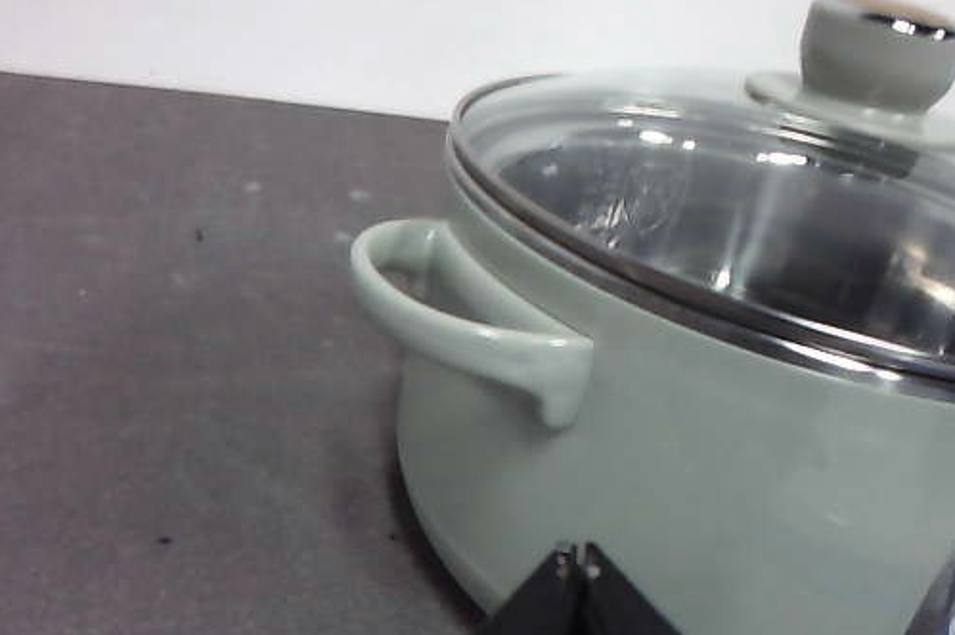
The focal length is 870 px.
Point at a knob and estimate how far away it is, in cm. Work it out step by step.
Position in the image: (879, 52)
Endpoints: (871, 105), (894, 0)
Size in the image = √((894 − 871)² + (105 − 0)²) = 107 px
Actual size ≈ 3.1 cm
Depth = focal length × actual size ÷ size in the image = 870 × 3.1 ÷ 107 = 25.2 cm
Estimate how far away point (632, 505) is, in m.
0.217
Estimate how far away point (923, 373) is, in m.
0.187
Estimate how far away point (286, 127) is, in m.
0.645
